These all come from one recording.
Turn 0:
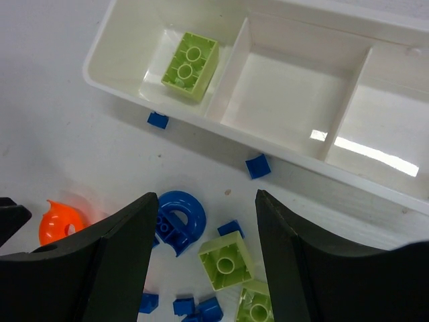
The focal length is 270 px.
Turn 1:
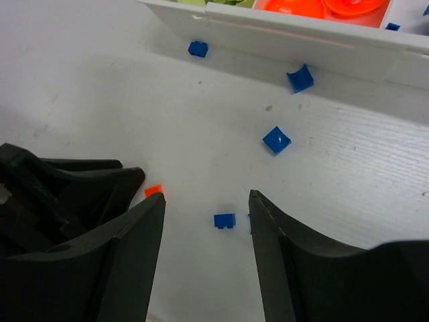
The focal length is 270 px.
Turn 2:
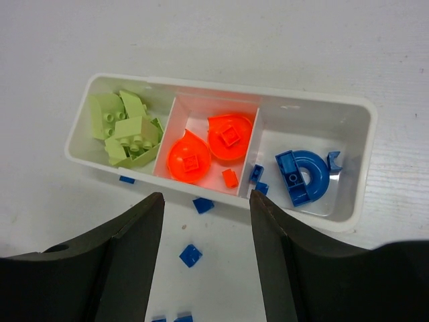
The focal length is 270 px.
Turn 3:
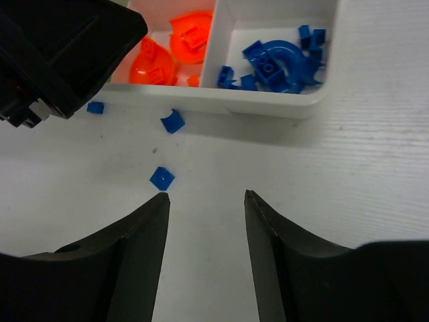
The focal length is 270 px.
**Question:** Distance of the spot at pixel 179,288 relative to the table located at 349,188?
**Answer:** 16.0 cm.

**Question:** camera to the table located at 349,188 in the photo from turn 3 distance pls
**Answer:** 18.7 cm.

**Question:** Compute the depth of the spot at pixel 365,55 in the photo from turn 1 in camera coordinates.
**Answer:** 16.3 cm.

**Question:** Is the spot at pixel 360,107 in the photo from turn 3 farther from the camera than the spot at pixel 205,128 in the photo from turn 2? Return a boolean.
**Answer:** False

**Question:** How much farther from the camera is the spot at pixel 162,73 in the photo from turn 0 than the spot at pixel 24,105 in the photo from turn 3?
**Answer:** 12.5 cm.

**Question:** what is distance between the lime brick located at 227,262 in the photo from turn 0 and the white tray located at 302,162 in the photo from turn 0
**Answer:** 9.4 cm.

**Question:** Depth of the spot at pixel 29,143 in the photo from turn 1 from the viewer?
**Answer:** 31.3 cm.

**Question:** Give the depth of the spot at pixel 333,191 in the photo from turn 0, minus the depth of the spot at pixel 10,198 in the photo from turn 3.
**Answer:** -12.4 cm.

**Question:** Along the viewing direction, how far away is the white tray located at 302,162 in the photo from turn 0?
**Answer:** 14.8 cm.

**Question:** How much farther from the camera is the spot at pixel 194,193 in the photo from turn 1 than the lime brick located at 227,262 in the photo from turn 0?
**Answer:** 3.9 cm.

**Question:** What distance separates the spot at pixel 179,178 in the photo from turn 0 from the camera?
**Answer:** 23.3 cm.

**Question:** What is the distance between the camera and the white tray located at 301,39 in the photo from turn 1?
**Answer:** 17.3 cm.

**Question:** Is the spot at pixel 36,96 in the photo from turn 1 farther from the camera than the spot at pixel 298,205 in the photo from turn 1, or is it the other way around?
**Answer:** The spot at pixel 36,96 in the photo from turn 1.

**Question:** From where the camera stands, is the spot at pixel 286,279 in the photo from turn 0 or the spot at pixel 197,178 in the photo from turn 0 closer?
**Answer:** The spot at pixel 286,279 in the photo from turn 0.

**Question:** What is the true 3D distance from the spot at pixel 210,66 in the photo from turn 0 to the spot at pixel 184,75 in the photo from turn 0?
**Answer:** 2.3 cm.

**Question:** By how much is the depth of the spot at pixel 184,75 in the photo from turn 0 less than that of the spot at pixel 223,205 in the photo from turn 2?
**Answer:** 4.7 cm.

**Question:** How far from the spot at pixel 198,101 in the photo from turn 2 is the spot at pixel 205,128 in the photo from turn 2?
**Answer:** 3.4 cm.

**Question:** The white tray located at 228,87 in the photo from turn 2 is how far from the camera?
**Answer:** 22.8 cm.

